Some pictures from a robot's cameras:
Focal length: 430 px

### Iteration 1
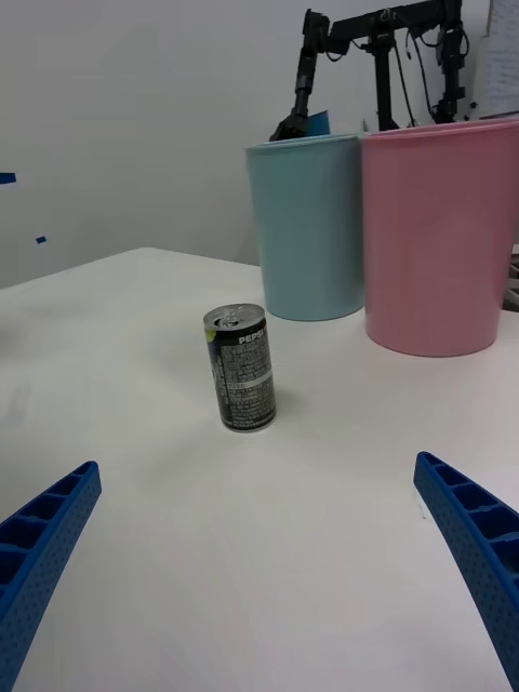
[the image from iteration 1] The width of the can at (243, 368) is 5 cm.

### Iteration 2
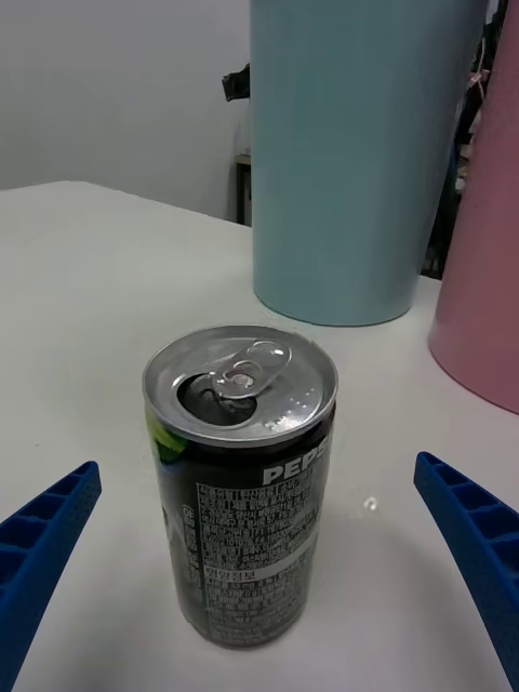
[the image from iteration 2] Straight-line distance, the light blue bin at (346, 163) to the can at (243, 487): 24 cm.
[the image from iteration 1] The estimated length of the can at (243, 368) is 11 cm.
